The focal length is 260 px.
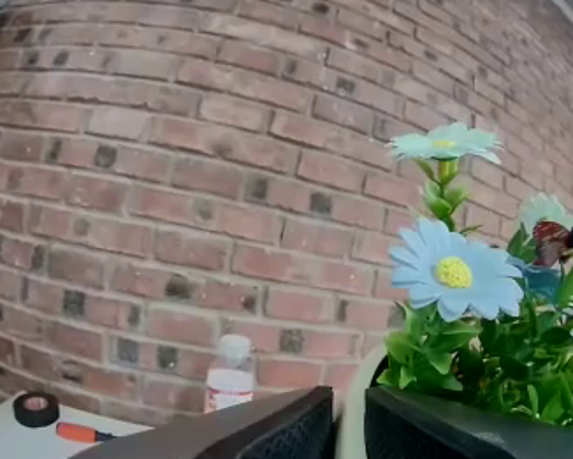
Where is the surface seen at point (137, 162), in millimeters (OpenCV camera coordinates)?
(-238, -108, 412)

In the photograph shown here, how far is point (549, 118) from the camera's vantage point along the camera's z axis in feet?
1.847

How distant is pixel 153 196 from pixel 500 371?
46.2 cm

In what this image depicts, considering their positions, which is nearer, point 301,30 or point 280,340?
point 280,340

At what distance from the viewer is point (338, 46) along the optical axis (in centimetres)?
47.6

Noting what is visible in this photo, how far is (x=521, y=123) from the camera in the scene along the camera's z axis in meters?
0.536

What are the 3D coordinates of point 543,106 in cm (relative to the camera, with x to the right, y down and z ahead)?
(76.9, -41.8, 56.4)

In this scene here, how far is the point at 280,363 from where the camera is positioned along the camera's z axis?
16.14 inches

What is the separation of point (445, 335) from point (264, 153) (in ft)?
1.281

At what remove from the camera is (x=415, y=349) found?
10.8 centimetres

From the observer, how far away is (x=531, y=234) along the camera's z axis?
0.333ft

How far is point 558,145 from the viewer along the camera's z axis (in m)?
0.559

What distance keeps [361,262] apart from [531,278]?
344 mm

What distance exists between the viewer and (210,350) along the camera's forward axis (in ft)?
1.306

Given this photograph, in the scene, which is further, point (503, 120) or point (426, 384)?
point (503, 120)

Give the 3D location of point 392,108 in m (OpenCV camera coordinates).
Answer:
(0.200, -0.245, 0.480)

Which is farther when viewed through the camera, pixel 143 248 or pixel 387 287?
pixel 387 287

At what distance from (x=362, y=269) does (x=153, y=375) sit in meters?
0.391

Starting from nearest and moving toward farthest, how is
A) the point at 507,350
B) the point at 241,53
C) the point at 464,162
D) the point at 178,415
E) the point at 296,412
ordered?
the point at 296,412 → the point at 507,350 → the point at 178,415 → the point at 241,53 → the point at 464,162

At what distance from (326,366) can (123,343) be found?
1.099ft

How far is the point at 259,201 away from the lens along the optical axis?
1.413 feet

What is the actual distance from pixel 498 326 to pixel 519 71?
0.905 metres

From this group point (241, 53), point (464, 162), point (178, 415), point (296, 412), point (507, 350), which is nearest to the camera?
point (296, 412)
